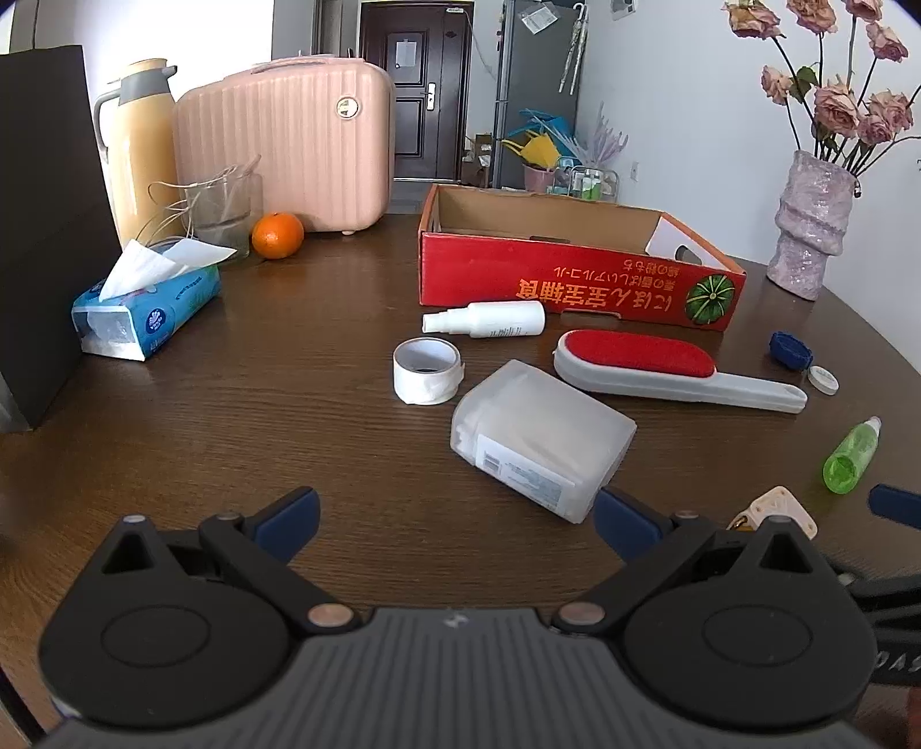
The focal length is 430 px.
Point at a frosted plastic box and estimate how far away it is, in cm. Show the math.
Pixel: (541, 437)
Edge pixels: (466, 393), (611, 477)
Size in pixels = sqrt((611 - 466)**2 + (477 - 393)**2) = 168 px
Actual size ~ 8.7 cm
Depth = focal length * actual size / size in pixels = 430 * 8.7 / 168 = 22.3 cm
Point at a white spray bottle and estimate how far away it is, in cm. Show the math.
Pixel: (490, 320)
Edge pixels: (423, 322), (545, 317)
Size in pixels = sqrt((545 - 423)**2 + (322 - 317)**2) = 122 px
Actual size ~ 9.7 cm
Depth = focal length * actual size / size in pixels = 430 * 9.7 / 122 = 34.2 cm
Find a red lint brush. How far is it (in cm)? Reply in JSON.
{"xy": [661, 366], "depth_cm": 28.1}
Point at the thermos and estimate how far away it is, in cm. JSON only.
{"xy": [141, 144], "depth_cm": 41.8}
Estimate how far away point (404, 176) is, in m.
4.375
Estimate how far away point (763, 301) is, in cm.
49.2
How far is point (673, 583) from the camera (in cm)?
7.0
